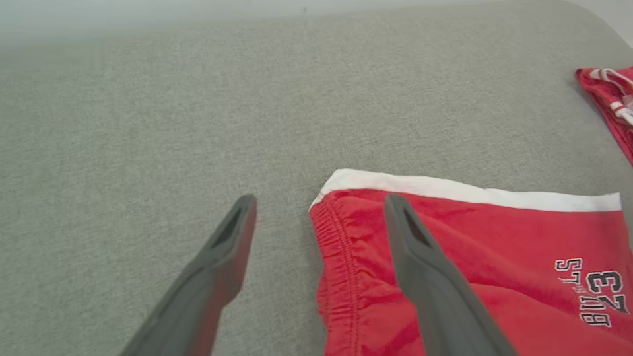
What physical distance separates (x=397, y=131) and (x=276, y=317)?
17.3 cm

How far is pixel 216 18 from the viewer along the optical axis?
1.464 feet

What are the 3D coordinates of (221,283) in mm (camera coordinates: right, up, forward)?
(-23, -26, 79)

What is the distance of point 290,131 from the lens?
255mm

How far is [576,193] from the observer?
284 millimetres

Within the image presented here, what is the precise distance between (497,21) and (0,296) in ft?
1.796

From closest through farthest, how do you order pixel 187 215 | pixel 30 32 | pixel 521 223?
pixel 187 215 → pixel 521 223 → pixel 30 32

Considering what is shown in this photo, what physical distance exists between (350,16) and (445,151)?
20.2 cm

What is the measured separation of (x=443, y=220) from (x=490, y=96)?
0.545ft

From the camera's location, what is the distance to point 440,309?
0.068 m

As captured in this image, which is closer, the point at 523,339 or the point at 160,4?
the point at 523,339

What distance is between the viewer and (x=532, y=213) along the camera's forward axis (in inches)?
9.84

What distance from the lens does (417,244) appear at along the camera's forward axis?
3.23 inches

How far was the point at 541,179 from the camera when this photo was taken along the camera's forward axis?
0.281 m

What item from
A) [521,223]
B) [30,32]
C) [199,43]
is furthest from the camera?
[30,32]

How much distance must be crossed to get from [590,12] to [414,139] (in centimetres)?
50.1

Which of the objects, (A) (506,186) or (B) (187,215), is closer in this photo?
(B) (187,215)

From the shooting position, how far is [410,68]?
0.320m

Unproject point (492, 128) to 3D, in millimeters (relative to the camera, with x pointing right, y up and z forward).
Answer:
(164, 47, 298)

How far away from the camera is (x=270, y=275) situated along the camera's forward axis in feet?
0.668

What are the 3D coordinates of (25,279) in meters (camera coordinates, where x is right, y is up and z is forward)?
(-0.167, -0.059, 0.180)

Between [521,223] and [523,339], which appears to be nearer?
[523,339]

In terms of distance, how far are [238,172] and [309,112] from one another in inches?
3.18
